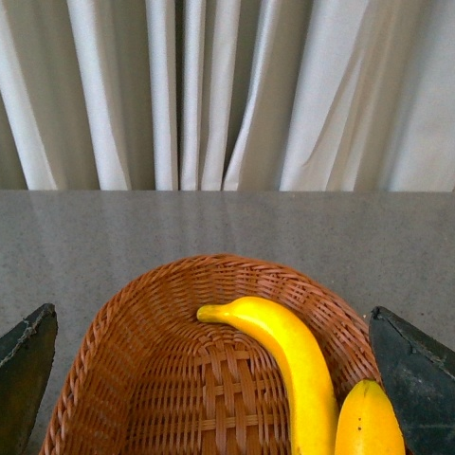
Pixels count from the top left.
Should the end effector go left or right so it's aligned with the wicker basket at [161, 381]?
Left.

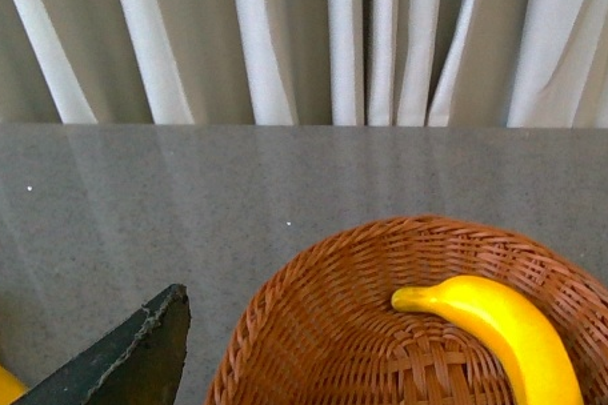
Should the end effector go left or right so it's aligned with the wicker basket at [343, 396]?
Left.

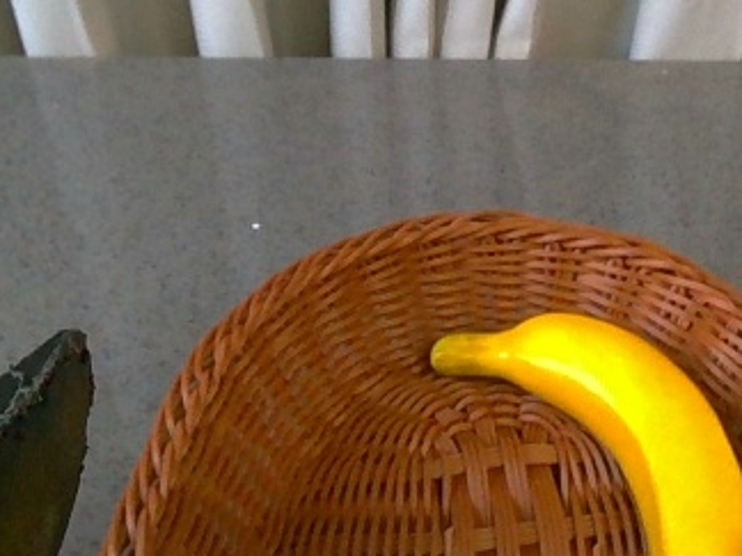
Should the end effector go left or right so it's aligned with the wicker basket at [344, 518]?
Left.

